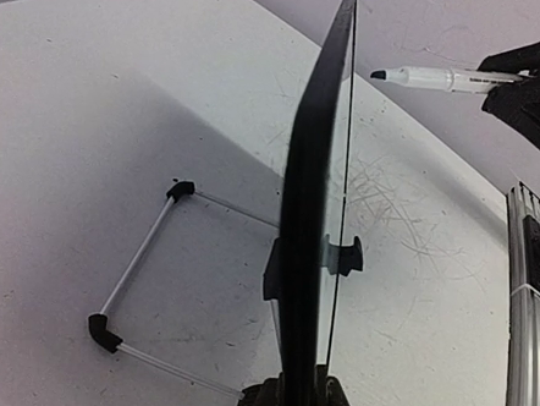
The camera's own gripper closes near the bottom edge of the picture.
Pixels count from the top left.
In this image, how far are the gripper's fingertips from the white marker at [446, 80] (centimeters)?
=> 12.9 centimeters.
